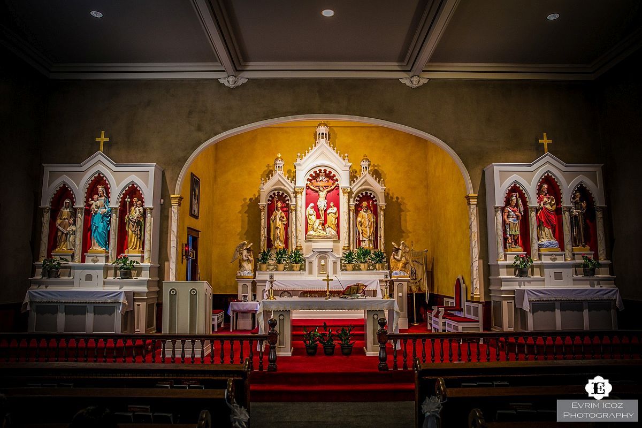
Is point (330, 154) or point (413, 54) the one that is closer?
point (413, 54)

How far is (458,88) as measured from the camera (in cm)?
830

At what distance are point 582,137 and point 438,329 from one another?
434 cm

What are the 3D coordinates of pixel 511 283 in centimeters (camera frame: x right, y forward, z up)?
(310, 740, -114)

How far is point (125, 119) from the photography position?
813cm

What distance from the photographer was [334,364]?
604 cm

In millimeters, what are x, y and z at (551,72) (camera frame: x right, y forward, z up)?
(4171, 8242, 2563)

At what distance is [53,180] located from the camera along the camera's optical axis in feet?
25.0

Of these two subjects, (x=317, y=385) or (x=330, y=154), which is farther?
(x=330, y=154)

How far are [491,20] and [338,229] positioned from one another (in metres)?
5.50

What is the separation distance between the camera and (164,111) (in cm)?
819

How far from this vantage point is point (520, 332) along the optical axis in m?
5.07

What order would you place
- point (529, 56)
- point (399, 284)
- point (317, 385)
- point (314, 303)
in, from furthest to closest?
point (399, 284) > point (529, 56) > point (314, 303) > point (317, 385)

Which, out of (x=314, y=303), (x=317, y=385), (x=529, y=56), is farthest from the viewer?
(x=529, y=56)

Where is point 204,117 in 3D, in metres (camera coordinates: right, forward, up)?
(-2.10, 8.18, 1.73)

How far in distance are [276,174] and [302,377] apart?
625cm

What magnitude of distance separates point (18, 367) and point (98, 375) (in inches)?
24.7

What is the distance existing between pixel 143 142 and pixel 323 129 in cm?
463

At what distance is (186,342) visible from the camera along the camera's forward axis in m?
6.33

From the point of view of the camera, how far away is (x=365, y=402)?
5.25m

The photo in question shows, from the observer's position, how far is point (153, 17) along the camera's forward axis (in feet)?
21.9

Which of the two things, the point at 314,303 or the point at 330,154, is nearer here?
the point at 314,303

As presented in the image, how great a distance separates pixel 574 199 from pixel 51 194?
8847mm
